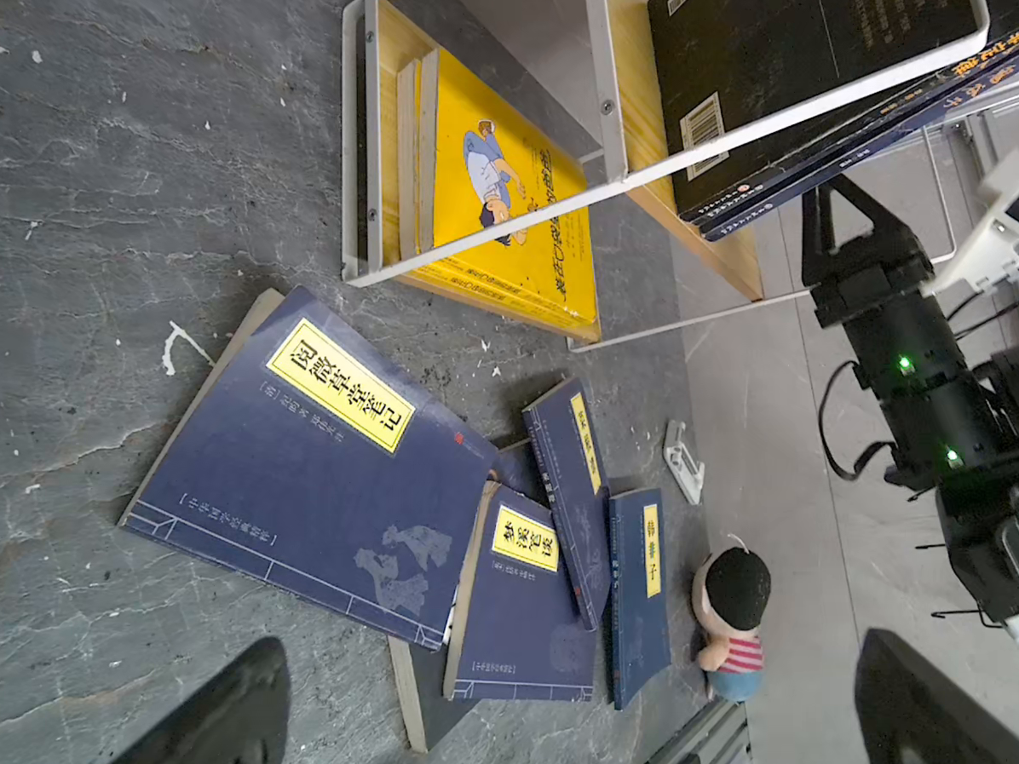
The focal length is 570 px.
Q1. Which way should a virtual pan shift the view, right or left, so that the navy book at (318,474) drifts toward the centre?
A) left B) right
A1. A)

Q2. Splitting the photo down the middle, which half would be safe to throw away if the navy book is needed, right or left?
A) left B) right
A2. B)

